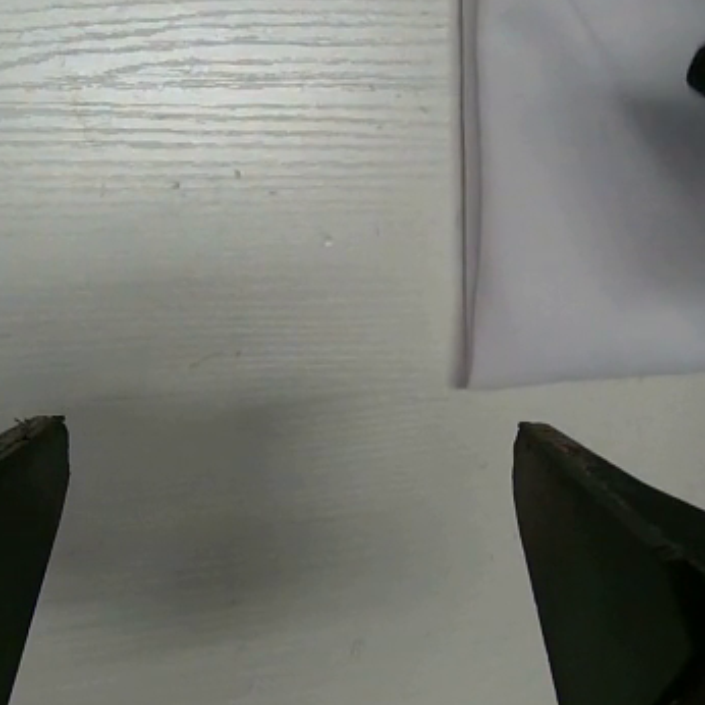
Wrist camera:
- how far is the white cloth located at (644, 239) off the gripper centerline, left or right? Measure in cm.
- Approximately 12 cm right.
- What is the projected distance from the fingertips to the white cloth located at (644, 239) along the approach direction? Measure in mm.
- 121 mm.
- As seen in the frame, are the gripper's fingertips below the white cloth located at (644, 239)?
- Yes.
